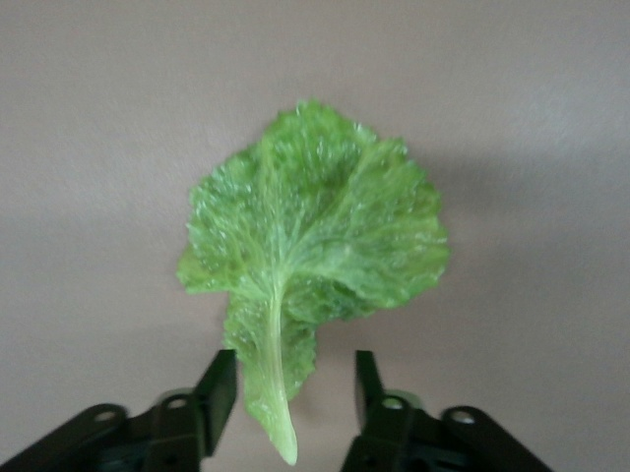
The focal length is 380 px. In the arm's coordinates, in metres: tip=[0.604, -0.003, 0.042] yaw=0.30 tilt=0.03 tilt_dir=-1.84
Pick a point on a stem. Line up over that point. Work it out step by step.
Stem: pixel (275, 393)
Going straight down, the gripper lands at: (300, 347)
Error right in the picture: about -0.012 m
Error up in the picture: about -0.019 m
Picture right, in the arm's axes = (cos(yaw), sin(yaw)) = (cos(0.30), sin(0.30)) = (0.955, 0.296)
Picture up, in the arm's axes = (-sin(yaw), cos(yaw)) = (-0.296, 0.955)
Move = error right * picture right + error up * picture up = -0.012 * (0.955, 0.296) + (-0.019) * (-0.296, 0.955) = (-0.006, -0.022) m
New position = tip + move = (0.604, -0.003) + (-0.006, -0.022) = (0.598, -0.025) m
Distance to move = sqrt((-0.006)^2 + (-0.022)^2) = 0.023 m
Already lined up (within 0.02 m)? 0.023 >= 0.02, so no
